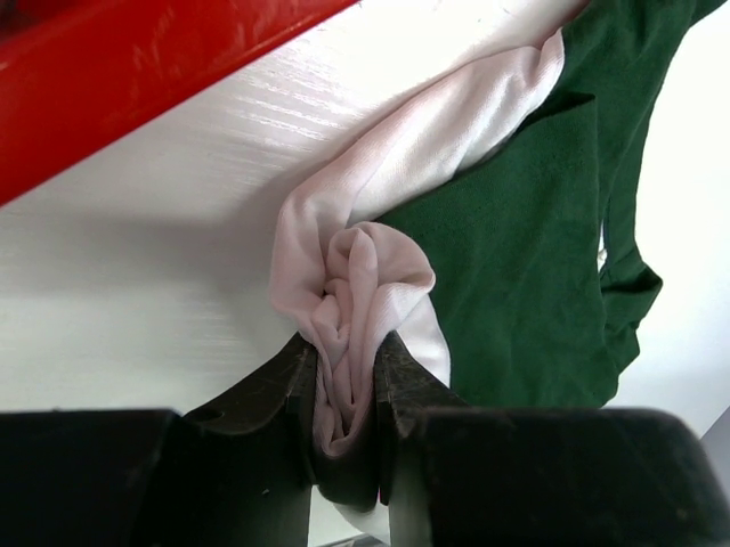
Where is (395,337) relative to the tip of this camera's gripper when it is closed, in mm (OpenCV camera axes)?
(14, 0, -22)

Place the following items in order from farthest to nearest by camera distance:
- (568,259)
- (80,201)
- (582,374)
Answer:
(582,374) > (568,259) > (80,201)

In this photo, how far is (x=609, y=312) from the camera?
27.7 centimetres

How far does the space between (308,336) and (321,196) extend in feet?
0.15

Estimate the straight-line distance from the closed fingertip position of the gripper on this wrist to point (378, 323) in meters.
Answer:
0.03

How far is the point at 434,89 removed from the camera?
0.506 feet

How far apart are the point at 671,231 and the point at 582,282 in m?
0.10

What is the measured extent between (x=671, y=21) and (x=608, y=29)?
0.106 feet

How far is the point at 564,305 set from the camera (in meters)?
0.25

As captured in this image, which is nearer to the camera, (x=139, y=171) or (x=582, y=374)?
(x=139, y=171)

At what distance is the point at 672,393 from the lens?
1.601 feet

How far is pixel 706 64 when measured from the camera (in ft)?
0.73

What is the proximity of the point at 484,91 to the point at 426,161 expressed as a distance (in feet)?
0.10

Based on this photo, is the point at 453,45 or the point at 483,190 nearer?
the point at 453,45

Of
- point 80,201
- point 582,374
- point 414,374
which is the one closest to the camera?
point 414,374

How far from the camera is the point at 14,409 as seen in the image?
0.15 metres

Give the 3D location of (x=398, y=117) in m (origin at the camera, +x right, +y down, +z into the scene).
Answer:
(0.010, -0.055, 0.152)

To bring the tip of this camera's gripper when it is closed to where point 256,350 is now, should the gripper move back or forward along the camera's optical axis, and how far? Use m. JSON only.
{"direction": "forward", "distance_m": 0.036}

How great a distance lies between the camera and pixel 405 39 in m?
0.14

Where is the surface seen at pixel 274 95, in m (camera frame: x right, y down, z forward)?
(-0.029, -0.057, 0.136)

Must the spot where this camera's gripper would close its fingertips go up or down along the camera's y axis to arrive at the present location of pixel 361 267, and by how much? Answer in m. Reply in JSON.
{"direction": "up", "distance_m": 0.020}

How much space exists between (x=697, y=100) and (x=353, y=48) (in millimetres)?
204

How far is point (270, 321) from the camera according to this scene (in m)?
0.18

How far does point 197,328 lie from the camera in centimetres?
16.7

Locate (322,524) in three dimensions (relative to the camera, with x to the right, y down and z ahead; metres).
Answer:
(-0.029, 0.156, 0.283)

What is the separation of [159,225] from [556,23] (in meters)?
0.16

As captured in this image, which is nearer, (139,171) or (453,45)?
(139,171)
